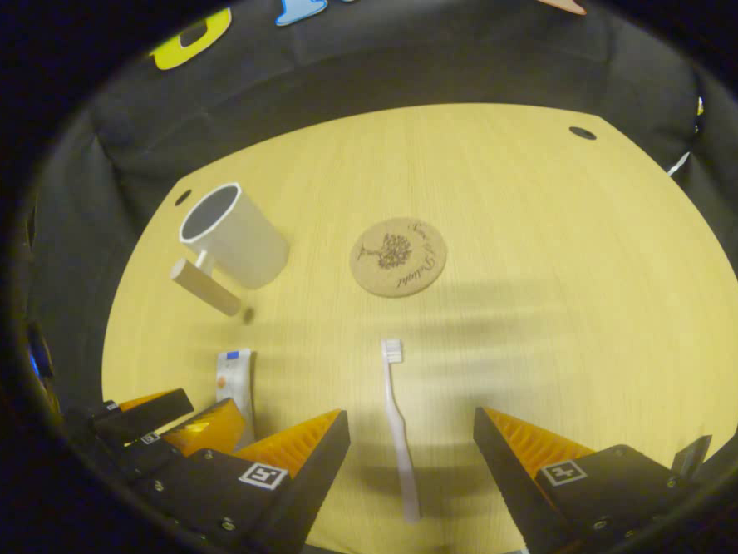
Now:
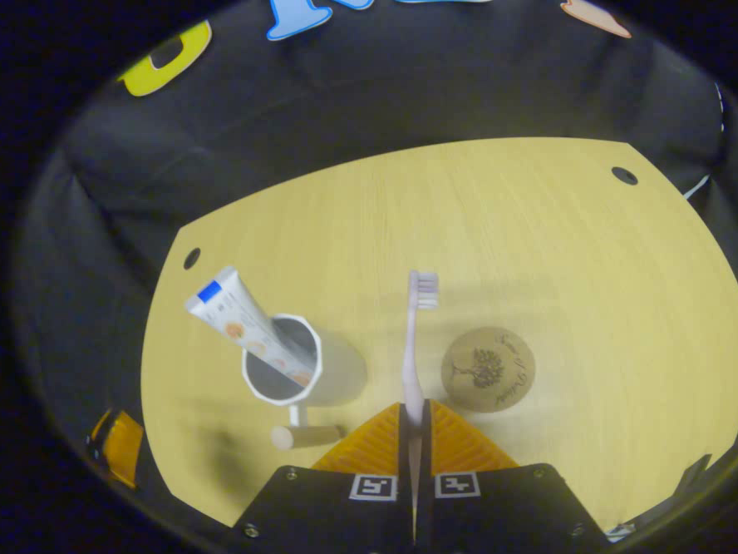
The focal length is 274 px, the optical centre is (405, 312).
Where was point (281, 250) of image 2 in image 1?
[253, 183]
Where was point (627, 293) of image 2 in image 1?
[562, 208]
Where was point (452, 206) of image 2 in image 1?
[397, 144]
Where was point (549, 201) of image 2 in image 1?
[491, 143]
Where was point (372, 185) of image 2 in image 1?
[338, 136]
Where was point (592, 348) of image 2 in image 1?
[515, 247]
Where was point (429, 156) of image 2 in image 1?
[392, 115]
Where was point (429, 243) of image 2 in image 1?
[368, 167]
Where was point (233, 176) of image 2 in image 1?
[230, 136]
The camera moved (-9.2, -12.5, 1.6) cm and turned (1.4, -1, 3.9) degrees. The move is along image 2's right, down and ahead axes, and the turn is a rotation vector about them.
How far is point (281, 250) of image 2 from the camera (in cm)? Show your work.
In image 1: (253, 183)
Lens distortion: too large to triangulate
Depth by eye ≈ 37.2 cm
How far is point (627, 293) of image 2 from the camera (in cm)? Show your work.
In image 1: (562, 208)
Lens distortion: too large to triangulate
Depth by eye ≈ 26.2 cm
